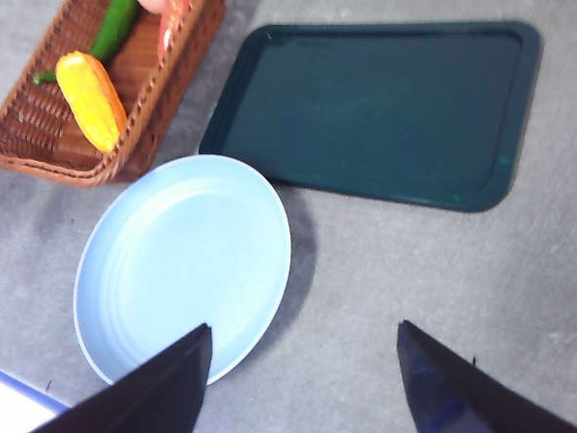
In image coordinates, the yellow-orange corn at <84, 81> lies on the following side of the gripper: left.
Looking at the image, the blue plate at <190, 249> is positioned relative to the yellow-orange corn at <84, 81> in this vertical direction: down.
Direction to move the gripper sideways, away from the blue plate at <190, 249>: right.
